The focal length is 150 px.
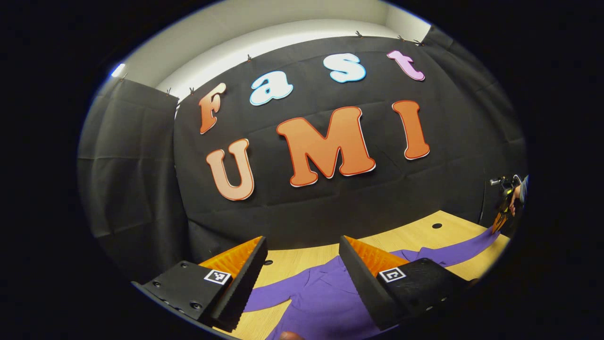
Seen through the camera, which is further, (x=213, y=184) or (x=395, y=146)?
(x=213, y=184)

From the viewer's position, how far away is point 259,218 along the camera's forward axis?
2.512ft

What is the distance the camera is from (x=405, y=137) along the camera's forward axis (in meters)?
0.55

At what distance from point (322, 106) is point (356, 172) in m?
0.37

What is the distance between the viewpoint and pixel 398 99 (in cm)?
52.8

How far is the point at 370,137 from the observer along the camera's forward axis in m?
0.58

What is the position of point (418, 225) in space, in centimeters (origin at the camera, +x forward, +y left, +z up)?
(57.6, -62.4, -31.8)

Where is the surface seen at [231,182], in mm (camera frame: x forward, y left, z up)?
(778, 388, -61)

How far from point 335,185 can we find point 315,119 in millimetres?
348

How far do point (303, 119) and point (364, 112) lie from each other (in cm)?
27.8

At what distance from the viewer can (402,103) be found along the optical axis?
1.706ft

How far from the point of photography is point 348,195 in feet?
2.16

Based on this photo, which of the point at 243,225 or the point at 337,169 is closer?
the point at 337,169

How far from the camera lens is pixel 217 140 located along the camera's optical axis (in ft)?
2.57

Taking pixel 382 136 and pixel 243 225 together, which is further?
pixel 243 225

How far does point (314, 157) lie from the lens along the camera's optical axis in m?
0.65

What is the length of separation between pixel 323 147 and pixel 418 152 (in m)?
0.46
